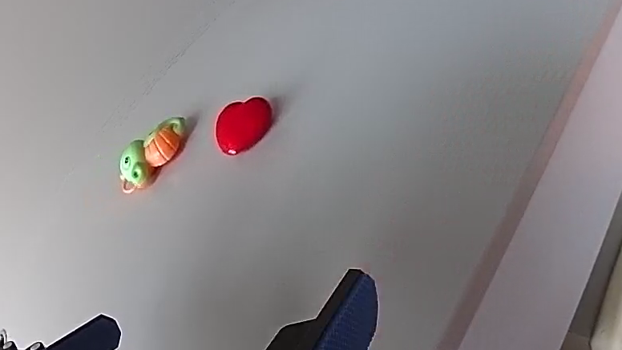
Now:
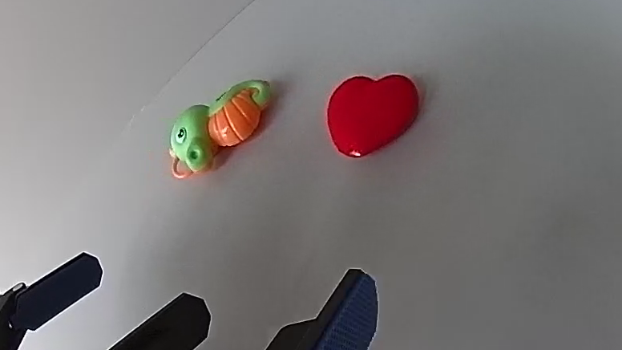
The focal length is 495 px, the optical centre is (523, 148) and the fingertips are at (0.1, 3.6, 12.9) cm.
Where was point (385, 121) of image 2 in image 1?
[248, 130]
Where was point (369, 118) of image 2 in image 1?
[241, 130]
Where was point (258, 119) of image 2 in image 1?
[178, 143]
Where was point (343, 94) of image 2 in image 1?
[225, 116]
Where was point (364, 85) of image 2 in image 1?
[237, 107]
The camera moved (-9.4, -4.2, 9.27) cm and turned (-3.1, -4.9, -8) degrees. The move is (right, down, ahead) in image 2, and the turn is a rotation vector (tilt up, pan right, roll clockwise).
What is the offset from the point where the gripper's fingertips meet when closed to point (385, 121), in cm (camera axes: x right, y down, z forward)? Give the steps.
In image 1: (248, 130)
Lens distortion: too large to triangulate
Depth ≈ 22.5 cm
Right of the camera ≈ -6.5 cm
Down from the camera ≈ -1.2 cm
From the fingertips = (right, down, depth) − fingertips = (-6.5, -1.2, 22.5) − (0.1, 3.6, 12.9) = (-6.6, -4.8, 9.6) cm
Would the fingertips close on that exact spot? no
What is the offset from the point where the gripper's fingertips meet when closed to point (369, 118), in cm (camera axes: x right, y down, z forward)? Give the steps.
In image 1: (241, 130)
Lens distortion: too large to triangulate
Depth ≈ 22.3 cm
Right of the camera ≈ -7.2 cm
Down from the camera ≈ -1.4 cm
From the fingertips = (right, down, depth) − fingertips = (-7.2, -1.4, 22.3) − (0.1, 3.6, 12.9) = (-7.3, -5.0, 9.4) cm
Would the fingertips close on that exact spot? no
